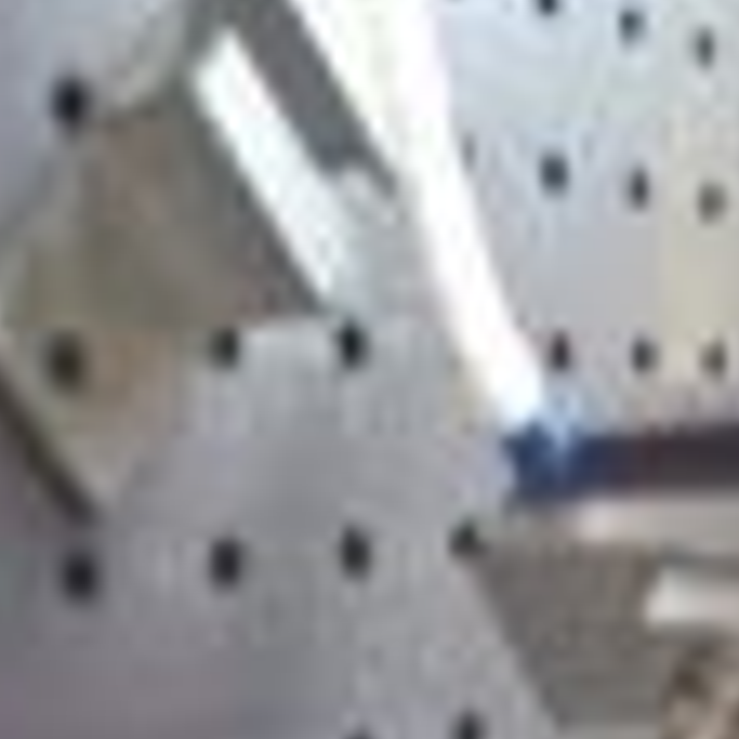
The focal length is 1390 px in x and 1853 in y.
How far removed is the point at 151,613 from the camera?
191 millimetres

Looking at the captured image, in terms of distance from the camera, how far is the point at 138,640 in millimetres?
190

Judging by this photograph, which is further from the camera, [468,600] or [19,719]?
[468,600]

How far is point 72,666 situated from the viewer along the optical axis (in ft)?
0.599

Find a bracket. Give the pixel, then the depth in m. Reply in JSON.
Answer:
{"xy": [204, 178], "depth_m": 0.175}

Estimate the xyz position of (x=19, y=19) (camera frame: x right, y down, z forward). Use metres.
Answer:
(-0.046, -0.036, 0.181)

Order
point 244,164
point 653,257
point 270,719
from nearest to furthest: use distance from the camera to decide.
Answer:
point 244,164, point 270,719, point 653,257

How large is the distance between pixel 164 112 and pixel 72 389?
1.25 inches

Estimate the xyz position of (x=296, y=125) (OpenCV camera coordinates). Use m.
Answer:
(-0.010, -0.025, 0.191)

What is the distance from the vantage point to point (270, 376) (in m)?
0.206

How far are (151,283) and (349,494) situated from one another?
0.147 feet

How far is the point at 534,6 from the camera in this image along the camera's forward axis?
10.18 inches

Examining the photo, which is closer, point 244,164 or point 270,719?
point 244,164

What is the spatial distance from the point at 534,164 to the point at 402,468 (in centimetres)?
5.2

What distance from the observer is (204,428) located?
0.651 ft

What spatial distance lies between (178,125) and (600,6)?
0.115 m

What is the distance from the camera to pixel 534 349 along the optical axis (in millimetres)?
245

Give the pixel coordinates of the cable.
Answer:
(415, 112)

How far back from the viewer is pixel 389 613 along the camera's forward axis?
22.1 centimetres
